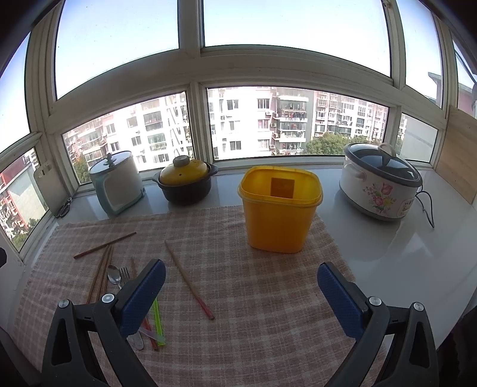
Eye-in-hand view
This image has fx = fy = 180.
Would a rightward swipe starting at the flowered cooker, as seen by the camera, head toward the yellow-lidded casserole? no
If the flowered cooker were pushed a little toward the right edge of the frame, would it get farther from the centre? yes
